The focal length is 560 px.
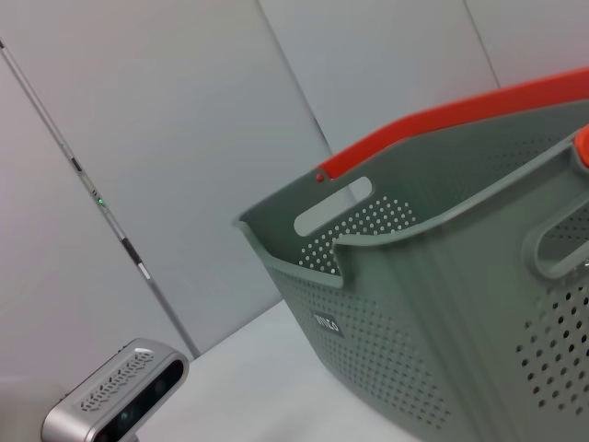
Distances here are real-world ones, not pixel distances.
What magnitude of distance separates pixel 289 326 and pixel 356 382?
29.9cm

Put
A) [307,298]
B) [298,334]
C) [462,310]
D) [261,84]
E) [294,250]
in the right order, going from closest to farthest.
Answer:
[462,310] → [307,298] → [294,250] → [298,334] → [261,84]

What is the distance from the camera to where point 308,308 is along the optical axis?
0.509 m

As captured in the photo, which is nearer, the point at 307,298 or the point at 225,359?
the point at 307,298

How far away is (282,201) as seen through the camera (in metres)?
0.638

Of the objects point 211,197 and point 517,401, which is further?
point 211,197

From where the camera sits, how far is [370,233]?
679mm

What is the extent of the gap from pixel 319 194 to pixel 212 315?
0.333 metres

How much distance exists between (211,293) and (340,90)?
0.372 metres

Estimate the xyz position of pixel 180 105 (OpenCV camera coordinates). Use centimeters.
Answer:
(-18.1, -17.7, 84.6)

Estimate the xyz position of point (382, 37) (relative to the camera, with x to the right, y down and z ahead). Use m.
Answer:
(0.104, -0.235, 0.709)

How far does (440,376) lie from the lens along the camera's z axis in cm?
35.4

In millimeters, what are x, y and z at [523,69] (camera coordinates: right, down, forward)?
(224, -154, 566)

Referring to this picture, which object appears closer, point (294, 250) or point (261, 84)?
point (294, 250)

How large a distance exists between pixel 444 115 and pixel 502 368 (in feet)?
1.119

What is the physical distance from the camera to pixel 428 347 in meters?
0.346

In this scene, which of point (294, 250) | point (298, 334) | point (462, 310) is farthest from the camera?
point (298, 334)

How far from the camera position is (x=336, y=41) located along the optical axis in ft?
2.580

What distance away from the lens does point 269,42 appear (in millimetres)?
892

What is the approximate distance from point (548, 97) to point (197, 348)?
626 millimetres

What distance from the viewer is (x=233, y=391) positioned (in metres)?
0.700

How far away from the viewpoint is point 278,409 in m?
0.611

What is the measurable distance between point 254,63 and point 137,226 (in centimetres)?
31.3
